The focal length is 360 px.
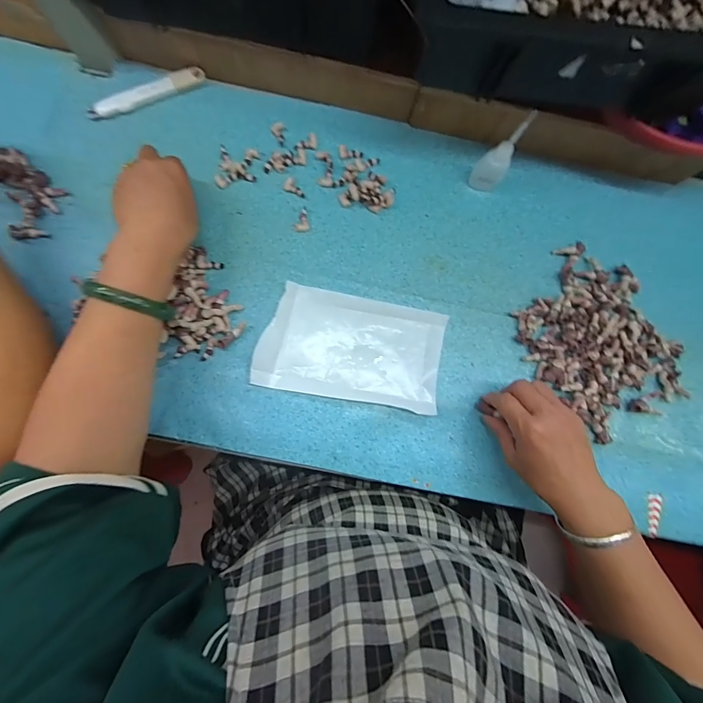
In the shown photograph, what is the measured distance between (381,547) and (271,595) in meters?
0.079

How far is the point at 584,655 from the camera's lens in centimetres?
23.0

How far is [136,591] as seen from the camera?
0.791ft

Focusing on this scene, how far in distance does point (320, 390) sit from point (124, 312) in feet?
0.652

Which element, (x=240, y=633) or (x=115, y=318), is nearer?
(x=240, y=633)

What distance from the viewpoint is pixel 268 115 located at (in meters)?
0.432

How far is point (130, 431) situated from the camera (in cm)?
30.1

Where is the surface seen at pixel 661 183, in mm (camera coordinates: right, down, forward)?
(390, -211, 454)

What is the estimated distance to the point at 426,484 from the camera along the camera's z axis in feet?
1.301

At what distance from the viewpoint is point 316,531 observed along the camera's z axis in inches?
11.37

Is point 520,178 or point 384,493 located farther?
point 520,178

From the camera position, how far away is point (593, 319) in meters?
0.415

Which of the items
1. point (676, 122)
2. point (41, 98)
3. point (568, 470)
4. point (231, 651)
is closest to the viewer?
point (231, 651)

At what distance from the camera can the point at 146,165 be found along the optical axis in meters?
0.329

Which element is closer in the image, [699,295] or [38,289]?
[38,289]

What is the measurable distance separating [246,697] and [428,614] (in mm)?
102

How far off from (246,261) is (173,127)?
181 millimetres

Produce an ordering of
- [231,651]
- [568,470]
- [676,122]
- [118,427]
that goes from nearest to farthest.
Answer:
[231,651]
[118,427]
[568,470]
[676,122]

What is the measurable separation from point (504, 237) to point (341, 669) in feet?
1.412

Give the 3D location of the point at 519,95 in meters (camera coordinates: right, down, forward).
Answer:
(0.159, -0.242, 0.342)

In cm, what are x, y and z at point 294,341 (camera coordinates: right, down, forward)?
(-6.4, -1.1, 40.3)

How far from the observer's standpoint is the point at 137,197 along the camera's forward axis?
0.317 m

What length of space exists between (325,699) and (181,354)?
32.1 centimetres
